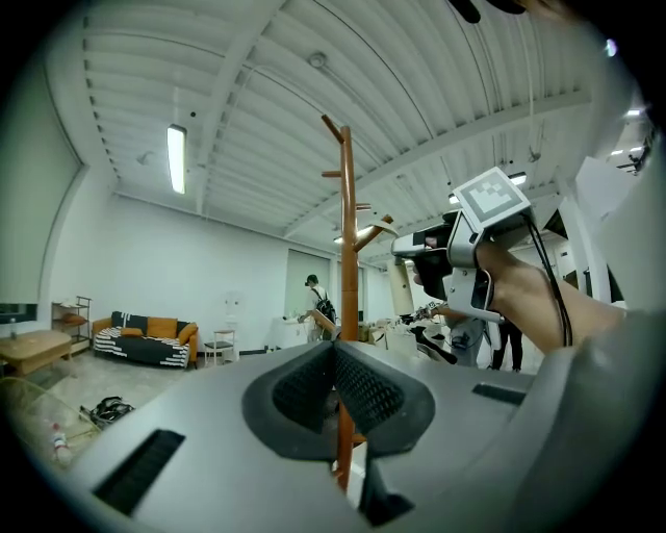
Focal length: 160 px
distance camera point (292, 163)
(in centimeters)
Around 233.9 centimeters
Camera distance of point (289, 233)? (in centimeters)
Around 453.1 centimeters
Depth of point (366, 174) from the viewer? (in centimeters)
Around 253.5 centimeters
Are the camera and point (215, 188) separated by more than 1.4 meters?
Yes
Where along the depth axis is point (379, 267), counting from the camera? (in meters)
Around 6.581 meters
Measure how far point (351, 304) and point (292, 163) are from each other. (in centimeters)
Around 279.2 centimeters
